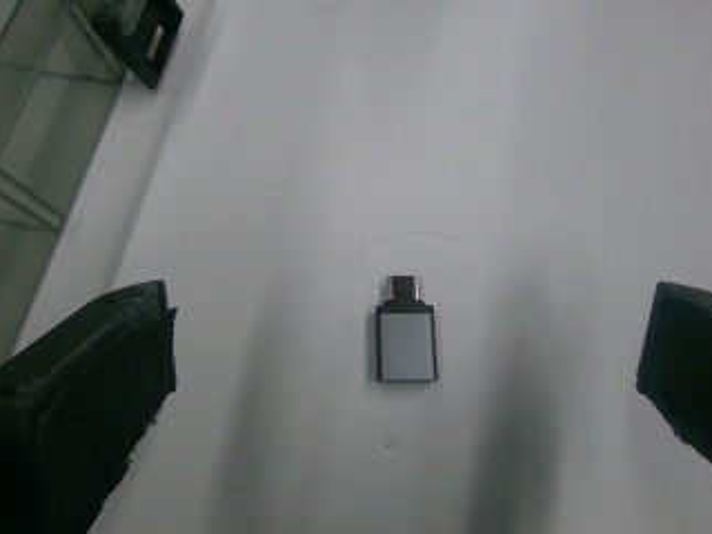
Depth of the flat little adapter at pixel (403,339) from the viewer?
12 centimetres
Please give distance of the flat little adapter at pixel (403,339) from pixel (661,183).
9 centimetres
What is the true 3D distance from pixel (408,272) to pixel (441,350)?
2 centimetres
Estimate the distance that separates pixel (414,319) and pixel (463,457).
4 centimetres
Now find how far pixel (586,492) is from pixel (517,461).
2 centimetres
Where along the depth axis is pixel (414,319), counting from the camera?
12 centimetres
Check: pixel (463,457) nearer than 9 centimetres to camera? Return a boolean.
false
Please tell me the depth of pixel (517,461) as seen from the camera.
12 centimetres
